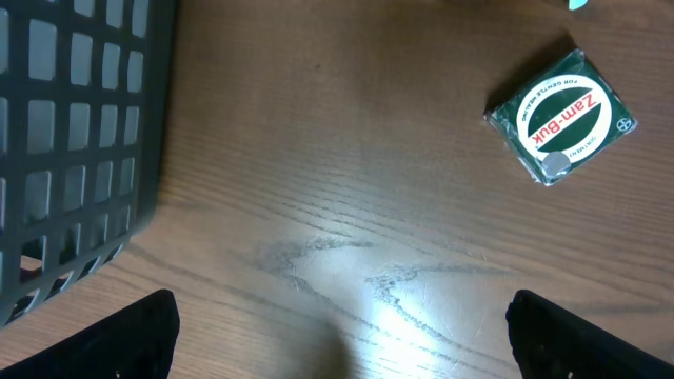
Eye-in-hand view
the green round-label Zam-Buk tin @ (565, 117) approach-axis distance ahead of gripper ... 143 mm
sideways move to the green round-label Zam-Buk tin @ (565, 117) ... Right: 143 mm
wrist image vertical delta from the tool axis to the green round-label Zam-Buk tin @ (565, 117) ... Up: 19 mm
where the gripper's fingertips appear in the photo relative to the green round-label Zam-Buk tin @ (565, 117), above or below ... Below
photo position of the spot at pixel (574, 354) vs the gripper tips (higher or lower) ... Lower
